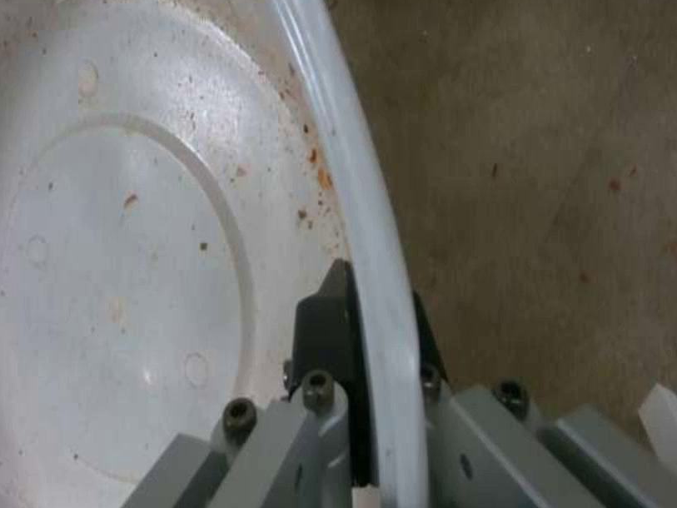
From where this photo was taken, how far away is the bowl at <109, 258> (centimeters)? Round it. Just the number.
16
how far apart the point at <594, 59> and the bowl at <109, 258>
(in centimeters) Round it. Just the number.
68
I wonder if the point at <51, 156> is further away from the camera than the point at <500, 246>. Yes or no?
no
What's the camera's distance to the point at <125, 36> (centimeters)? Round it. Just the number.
15
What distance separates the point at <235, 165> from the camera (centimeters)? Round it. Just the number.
16
